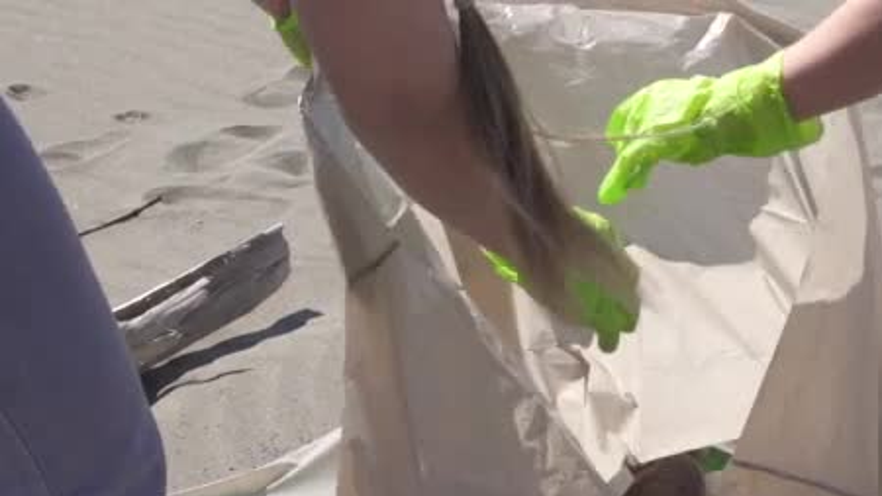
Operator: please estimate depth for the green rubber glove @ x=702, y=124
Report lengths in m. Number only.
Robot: 2.63
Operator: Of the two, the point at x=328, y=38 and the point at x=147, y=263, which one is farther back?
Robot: point at x=147, y=263
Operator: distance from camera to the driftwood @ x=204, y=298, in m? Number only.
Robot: 3.52
